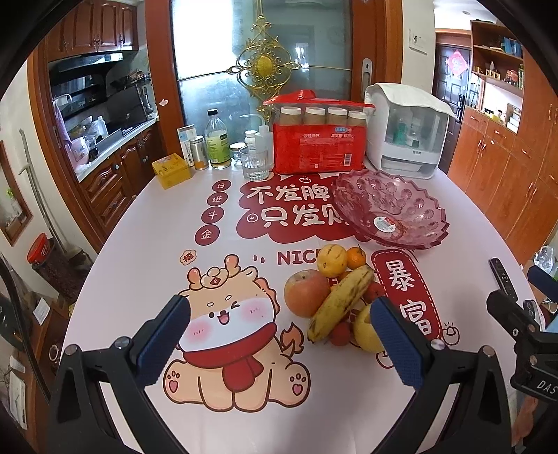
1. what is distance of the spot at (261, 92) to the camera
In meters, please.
0.605 meters.
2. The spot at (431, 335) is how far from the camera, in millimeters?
256 millimeters.
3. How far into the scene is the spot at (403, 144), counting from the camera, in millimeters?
533 millimeters.
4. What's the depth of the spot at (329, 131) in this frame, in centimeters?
52.6 centimeters.
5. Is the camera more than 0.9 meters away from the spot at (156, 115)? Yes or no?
Yes.
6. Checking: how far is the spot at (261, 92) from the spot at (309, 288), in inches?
25.6 inches.
